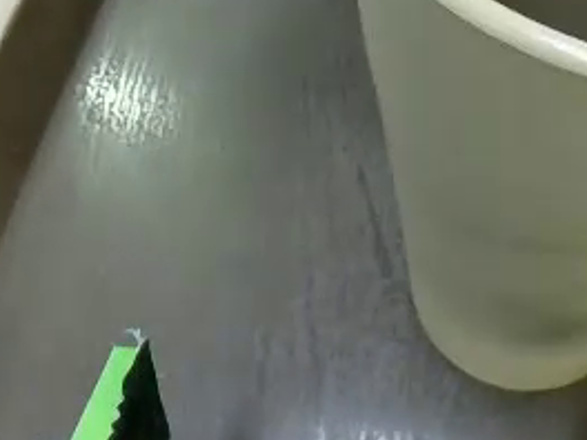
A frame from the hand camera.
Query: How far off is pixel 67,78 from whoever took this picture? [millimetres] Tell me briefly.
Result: Measured from the camera, pixel 67,78 is 290 millimetres away.
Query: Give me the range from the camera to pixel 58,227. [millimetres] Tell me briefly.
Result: In camera coordinates, pixel 58,227 has a depth of 262 millimetres.
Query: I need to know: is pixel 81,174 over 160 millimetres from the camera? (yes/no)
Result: yes
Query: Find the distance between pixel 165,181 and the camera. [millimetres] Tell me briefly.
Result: The camera is separated from pixel 165,181 by 263 millimetres.
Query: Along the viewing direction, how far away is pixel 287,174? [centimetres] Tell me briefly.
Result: Pixel 287,174 appears at a camera distance of 25.7 centimetres.
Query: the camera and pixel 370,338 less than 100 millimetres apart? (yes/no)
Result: no
